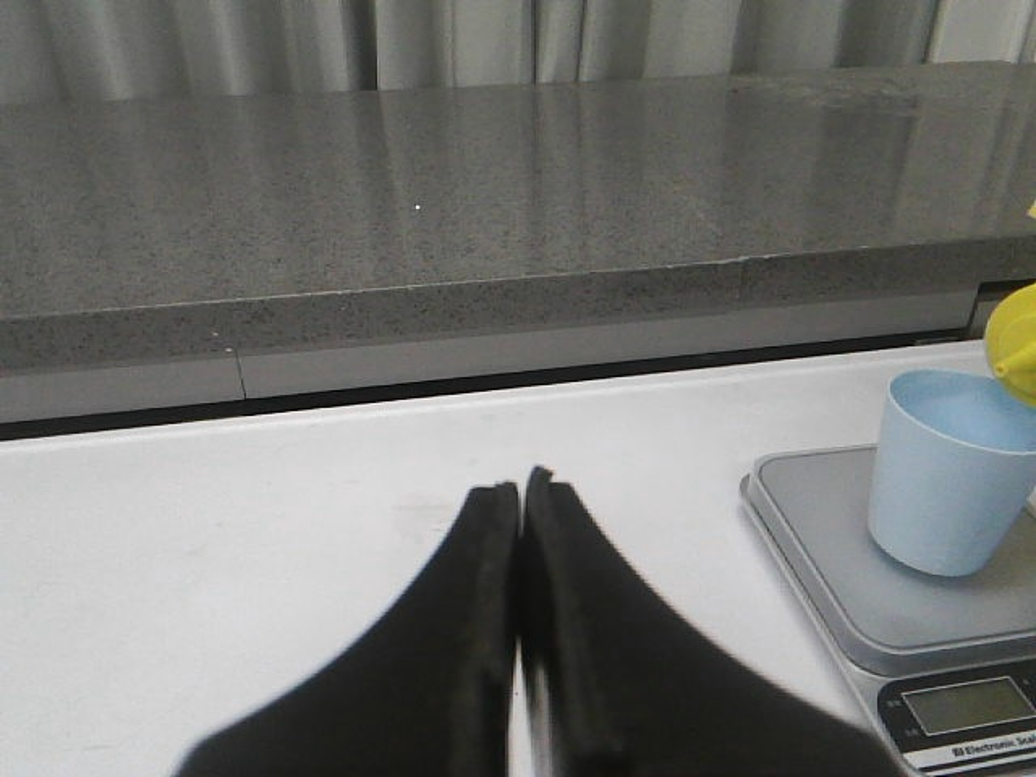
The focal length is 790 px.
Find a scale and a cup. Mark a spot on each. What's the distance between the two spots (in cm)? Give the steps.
Scale: at (933, 651), depth ~ 36.7 cm
Cup: at (955, 462), depth ~ 35.0 cm
Difference across the image ~ 8.9 cm
Depth difference = 36.7 - 35.0 = 1.7 cm
Straight-line distance = sqrt(difference across the image**2 + depth difference**2) = sqrt(8.9**2 + 1.7**2) = 9.1 cm
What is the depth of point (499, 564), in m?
0.096
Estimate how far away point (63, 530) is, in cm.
48.9
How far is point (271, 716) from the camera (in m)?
0.064
